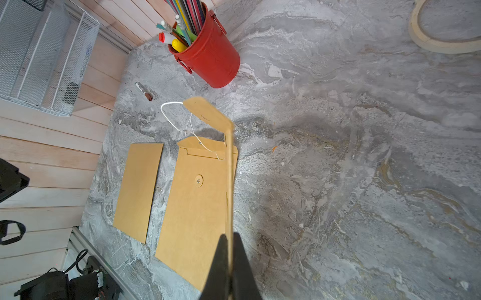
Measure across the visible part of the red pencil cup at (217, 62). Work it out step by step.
Actual size ≈ 10.7 cm
Edge pixels: (197, 38), (232, 79)
Size in pixels = √((232 - 197)² + (79 - 38)²) = 54 px
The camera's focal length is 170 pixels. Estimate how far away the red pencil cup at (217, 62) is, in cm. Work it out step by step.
Depth = focal length · actual size / size in pixels = 170 · 10.7 / 54 = 33.7 cm
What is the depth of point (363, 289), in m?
0.192
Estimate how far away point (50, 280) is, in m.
0.374
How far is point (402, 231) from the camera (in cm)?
18.6
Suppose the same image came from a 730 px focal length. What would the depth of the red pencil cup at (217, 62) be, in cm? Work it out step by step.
Depth = focal length · actual size / size in pixels = 730 · 10.7 / 54 = 144.6 cm
